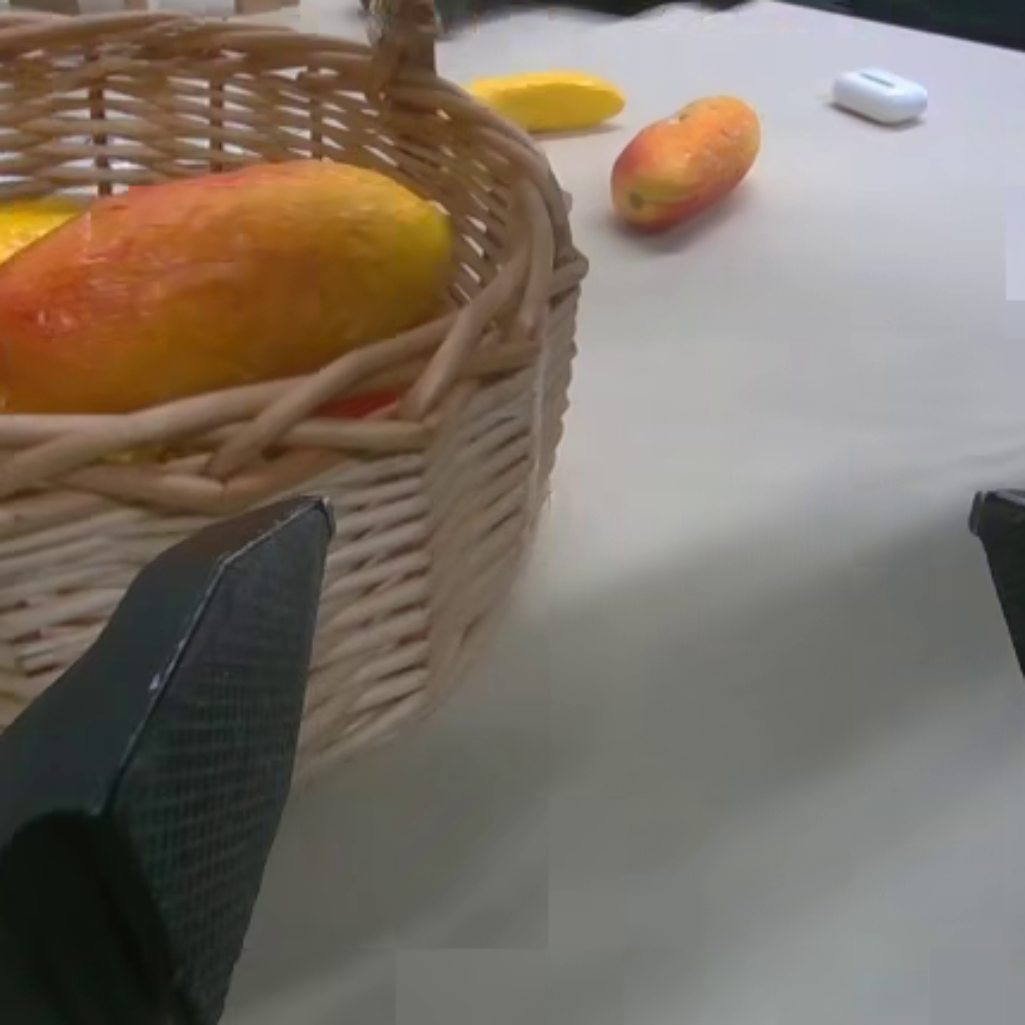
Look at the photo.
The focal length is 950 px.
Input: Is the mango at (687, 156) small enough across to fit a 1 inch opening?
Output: No.
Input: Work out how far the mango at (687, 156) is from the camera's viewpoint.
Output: 41.0 centimetres.
